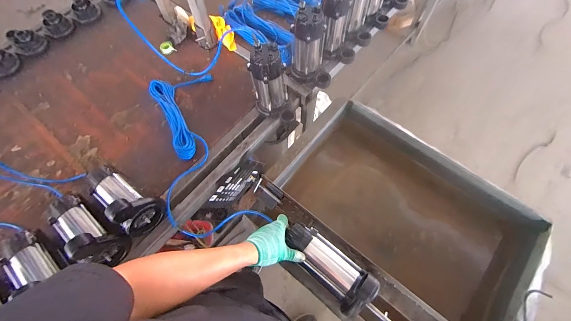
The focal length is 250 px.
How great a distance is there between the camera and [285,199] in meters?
0.757

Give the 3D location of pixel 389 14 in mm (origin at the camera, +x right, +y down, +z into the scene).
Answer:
(447, -626, 1073)

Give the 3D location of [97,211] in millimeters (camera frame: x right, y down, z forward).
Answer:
(-541, 147, 720)

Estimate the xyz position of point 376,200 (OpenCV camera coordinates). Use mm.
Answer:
(325, 142, 894)

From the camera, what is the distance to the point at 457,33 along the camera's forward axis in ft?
6.711

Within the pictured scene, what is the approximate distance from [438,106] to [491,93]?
1.196 ft

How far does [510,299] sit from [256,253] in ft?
2.265

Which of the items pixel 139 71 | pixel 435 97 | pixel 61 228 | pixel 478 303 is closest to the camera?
pixel 61 228

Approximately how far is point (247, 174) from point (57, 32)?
101.8 centimetres

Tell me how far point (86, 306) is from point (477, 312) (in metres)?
0.945

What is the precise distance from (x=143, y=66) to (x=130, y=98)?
0.137 m

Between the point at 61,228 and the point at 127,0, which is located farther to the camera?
the point at 127,0

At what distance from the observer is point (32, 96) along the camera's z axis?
3.116 feet

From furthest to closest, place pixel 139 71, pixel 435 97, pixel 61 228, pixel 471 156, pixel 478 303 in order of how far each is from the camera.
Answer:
pixel 435 97
pixel 471 156
pixel 139 71
pixel 478 303
pixel 61 228

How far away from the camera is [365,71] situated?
1.790 m

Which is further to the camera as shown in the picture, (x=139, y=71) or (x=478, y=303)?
(x=139, y=71)

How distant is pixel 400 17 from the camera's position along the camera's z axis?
1.989m

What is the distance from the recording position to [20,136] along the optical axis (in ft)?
2.864

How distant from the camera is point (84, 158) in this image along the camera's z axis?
0.845 m

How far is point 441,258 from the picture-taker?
2.801 ft

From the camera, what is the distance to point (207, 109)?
916mm

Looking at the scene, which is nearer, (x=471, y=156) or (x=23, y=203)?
(x=23, y=203)

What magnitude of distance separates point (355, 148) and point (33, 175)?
3.731 ft
